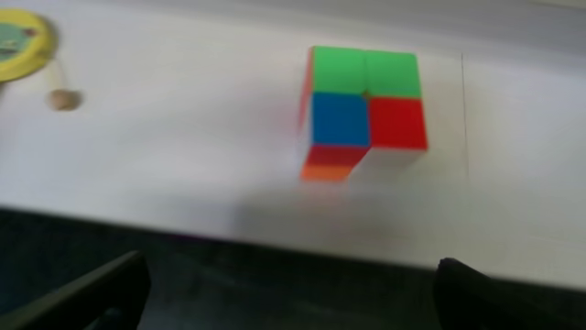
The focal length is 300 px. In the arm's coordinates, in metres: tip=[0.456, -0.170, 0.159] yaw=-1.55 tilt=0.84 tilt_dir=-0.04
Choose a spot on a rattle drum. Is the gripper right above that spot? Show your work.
Rattle drum: at (18, 41)
Spot straight below the gripper: (279, 267)
Gap right in the image ≈ -0.160 m
Gap up in the image ≈ 0.119 m
Image right, in the arm's axes = (cos(yaw), sin(yaw)) = (cos(-1.55), sin(-1.55)) = (0.021, -1.000)
Image up, in the arm's axes = (-sin(yaw), cos(yaw)) = (1.000, 0.021)
Move = gap right × image right + gap up × image up = -0.160 × (0.021, -1.000) + 0.119 × (1.000, 0.021) = (0.116, 0.162) m
New position = tip + move = (0.456, -0.170) + (0.116, 0.162) = (0.572, -0.008) m
Distance to move = √(0.116² + 0.162²) = 0.199 m
Lined up (within 0.02 m)? 0.199 ≥ 0.02, so no
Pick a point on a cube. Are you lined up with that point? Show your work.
Cube: at (361, 109)
Spot straight below the gripper: (279, 267)
Gap right in the image ≈ 0.029 m
Gap up in the image ≈ 0.063 m
Image right, in the arm's axes = (cos(yaw), sin(yaw)) = (cos(-1.55), sin(-1.55)) = (0.021, -1.000)
Image up, in the arm's axes = (-sin(yaw), cos(yaw)) = (1.000, 0.021)
Move = gap right × image right + gap up × image up = 0.029 × (0.021, -1.000) + 0.063 × (1.000, 0.021) = (0.064, -0.028) m
New position = tip + move = (0.456, -0.170) + (0.064, -0.028) = (0.520, -0.198) m
Distance to move = √(0.064² + (-0.028)²) = 0.070 m
Lined up (within 0.02 m)? 0.070 ≥ 0.02, so no
